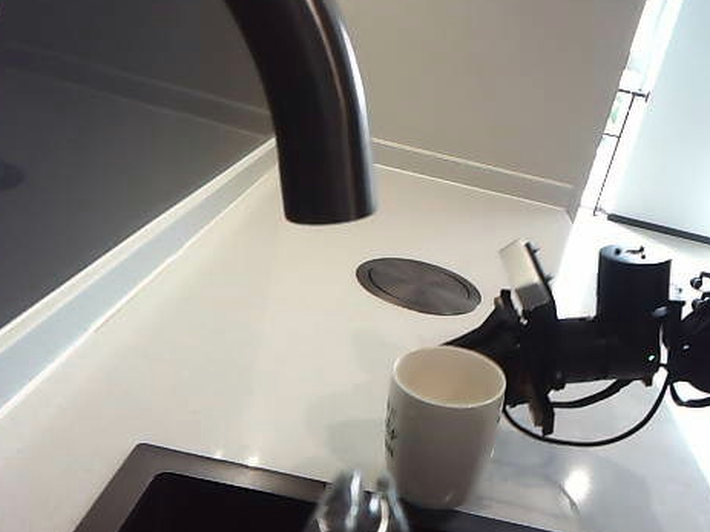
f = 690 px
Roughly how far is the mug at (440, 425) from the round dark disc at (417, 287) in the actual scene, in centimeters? It's about 42 cm.
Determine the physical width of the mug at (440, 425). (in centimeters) Looks like 8 cm.
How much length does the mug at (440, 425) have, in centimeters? It comes to about 12 cm.
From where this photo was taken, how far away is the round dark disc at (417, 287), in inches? That's 36 in.
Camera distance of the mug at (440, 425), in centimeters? Approximately 49 cm.
